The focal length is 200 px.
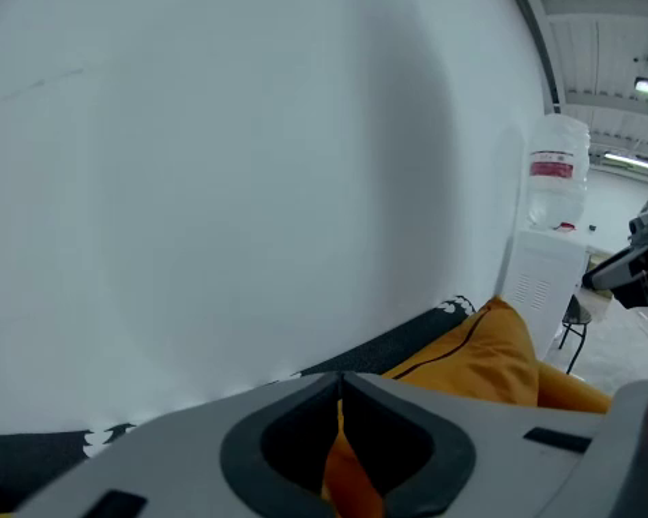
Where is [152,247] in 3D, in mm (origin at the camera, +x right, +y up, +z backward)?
(-152, 12, -154)

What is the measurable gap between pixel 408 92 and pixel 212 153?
0.963 ft

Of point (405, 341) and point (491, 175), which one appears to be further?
point (491, 175)

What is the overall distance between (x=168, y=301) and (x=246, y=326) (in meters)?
0.09

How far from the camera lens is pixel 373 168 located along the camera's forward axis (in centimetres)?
25.7

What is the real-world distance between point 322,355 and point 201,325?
0.18 meters

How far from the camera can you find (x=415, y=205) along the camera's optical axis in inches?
12.54

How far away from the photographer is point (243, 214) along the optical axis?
19.2cm

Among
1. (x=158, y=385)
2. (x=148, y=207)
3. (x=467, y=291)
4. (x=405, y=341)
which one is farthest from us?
(x=467, y=291)

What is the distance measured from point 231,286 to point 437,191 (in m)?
0.37

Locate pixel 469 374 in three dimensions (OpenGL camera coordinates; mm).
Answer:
(205, -161, -226)

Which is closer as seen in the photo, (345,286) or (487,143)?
(345,286)

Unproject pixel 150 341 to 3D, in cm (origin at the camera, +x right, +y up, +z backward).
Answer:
(-17.5, -8.0, -16.4)

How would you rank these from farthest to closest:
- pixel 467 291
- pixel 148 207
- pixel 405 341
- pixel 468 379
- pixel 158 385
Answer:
pixel 467 291, pixel 405 341, pixel 468 379, pixel 158 385, pixel 148 207

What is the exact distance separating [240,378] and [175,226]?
0.625 ft

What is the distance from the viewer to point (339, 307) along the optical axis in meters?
0.28

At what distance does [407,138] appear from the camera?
27.5cm

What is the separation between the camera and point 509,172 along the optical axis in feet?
1.85

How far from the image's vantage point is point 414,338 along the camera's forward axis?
0.34m

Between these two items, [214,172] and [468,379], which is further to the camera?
[468,379]

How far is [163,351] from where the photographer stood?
172 millimetres

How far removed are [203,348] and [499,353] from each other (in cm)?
42.1

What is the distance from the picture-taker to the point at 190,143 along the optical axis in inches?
5.95
